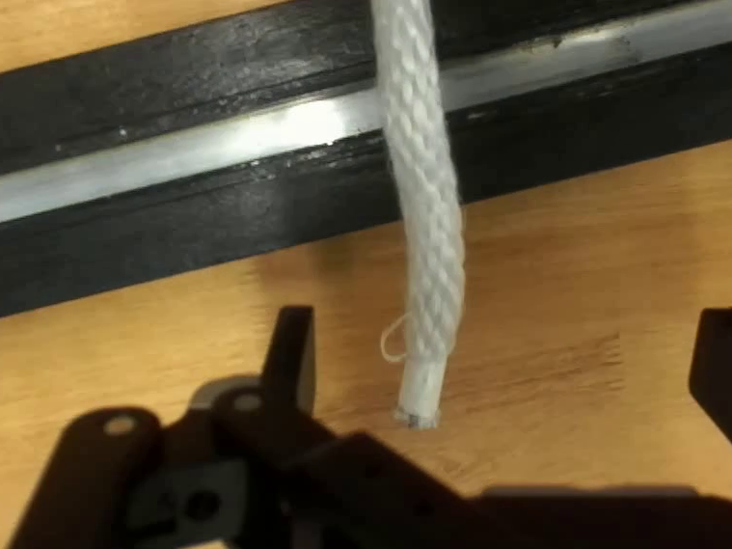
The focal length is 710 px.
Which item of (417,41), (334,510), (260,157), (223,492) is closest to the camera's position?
(334,510)

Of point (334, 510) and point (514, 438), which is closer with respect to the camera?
point (334, 510)

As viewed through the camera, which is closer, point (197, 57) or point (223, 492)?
point (223, 492)

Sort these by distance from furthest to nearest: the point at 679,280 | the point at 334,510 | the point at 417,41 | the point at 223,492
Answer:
the point at 679,280 → the point at 417,41 → the point at 223,492 → the point at 334,510

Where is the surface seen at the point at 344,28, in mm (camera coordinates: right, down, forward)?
(-6, -69, 196)

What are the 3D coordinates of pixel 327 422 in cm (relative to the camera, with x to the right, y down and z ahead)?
(-1.5, 5.6, 27.1)

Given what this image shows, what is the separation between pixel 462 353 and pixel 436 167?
0.329 ft

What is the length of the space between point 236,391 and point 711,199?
0.686 feet

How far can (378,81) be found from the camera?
0.192 meters

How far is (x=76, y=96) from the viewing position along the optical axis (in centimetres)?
19.9

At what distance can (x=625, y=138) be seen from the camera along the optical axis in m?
0.200

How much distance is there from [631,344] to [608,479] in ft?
0.174

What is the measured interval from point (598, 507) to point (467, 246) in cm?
17.2

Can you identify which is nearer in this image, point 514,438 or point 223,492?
point 223,492

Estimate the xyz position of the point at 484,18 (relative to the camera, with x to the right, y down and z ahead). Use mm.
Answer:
(33, -72, 196)

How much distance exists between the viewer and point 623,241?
26.0 centimetres

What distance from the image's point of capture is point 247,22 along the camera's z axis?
0.196 meters

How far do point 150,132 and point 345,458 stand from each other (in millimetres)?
138

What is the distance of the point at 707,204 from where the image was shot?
0.257 metres

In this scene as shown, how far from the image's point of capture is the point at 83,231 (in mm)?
205

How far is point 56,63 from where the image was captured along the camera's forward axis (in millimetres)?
198

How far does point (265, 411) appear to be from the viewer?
113 mm

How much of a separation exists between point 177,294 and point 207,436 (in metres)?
0.160
